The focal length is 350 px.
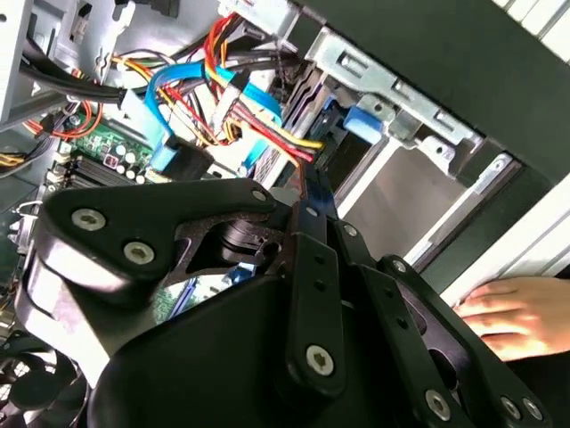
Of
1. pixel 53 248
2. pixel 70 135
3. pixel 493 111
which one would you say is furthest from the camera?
pixel 70 135

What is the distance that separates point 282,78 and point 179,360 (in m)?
0.24

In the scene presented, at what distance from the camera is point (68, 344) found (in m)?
0.07

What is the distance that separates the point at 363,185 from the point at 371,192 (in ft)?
0.43

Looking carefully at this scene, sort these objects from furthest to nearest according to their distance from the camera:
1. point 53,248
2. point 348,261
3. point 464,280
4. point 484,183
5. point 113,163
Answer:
point 464,280 > point 113,163 > point 484,183 > point 348,261 > point 53,248

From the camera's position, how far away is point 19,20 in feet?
0.43

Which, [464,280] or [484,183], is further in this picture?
[464,280]

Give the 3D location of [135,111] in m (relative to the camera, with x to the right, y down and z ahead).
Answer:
(-0.051, -0.035, 0.122)

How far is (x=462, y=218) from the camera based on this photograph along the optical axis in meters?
0.17

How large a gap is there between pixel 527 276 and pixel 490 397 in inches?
15.44

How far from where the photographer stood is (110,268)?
0.07m

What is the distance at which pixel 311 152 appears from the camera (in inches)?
6.35

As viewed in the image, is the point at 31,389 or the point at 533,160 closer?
the point at 533,160

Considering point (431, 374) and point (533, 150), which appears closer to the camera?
point (431, 374)

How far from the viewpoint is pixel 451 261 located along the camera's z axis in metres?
0.17

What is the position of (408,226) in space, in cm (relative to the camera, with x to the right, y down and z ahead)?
(8.0, 0.9, 22.6)

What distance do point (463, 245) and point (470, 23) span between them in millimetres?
97

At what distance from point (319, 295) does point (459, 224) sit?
0.12 meters

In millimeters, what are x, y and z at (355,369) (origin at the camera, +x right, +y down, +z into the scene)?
(16, 34, 76)

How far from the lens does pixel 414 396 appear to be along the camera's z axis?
0.07 metres

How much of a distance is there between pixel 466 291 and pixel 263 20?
0.39 m

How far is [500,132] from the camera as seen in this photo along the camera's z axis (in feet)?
0.47

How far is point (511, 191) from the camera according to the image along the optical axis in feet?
0.51
